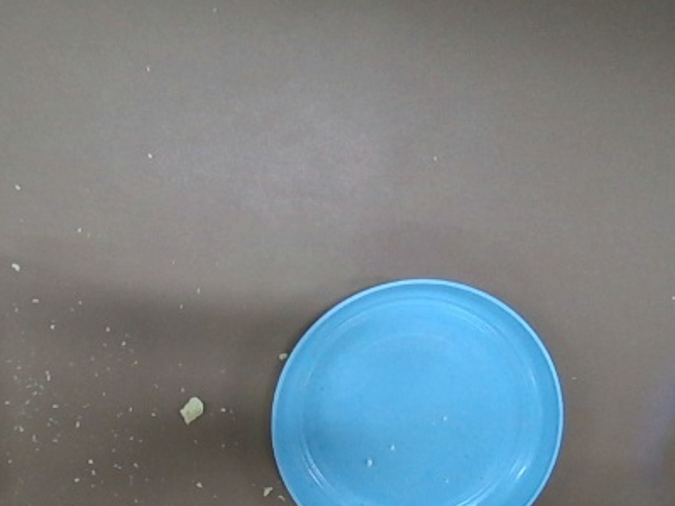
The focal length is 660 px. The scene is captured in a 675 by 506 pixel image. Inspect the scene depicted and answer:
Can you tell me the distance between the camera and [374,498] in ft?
1.504

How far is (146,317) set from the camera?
44.6 centimetres

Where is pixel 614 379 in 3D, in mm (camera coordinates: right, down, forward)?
(197, 91, 480)

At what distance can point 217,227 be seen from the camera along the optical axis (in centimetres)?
44.8

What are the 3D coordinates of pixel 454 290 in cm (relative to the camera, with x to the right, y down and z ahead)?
(7.7, 2.6, 44.8)

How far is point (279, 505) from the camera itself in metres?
0.460

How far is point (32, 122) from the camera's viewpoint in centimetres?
43.3

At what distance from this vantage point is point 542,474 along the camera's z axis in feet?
1.495

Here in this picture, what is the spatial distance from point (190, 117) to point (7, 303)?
0.181 m

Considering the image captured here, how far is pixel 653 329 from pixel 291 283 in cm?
25.8

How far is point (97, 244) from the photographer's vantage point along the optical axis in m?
0.440

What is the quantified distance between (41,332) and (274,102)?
0.226 metres

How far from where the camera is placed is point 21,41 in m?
0.430

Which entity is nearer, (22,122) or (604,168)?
(22,122)

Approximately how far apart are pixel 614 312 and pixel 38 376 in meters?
0.410

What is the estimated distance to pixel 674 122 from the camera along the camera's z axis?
0.474m

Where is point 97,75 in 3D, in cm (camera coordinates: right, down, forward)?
(-16.1, -11.9, 43.6)

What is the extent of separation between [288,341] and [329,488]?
4.27 inches

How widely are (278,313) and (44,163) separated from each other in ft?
0.621
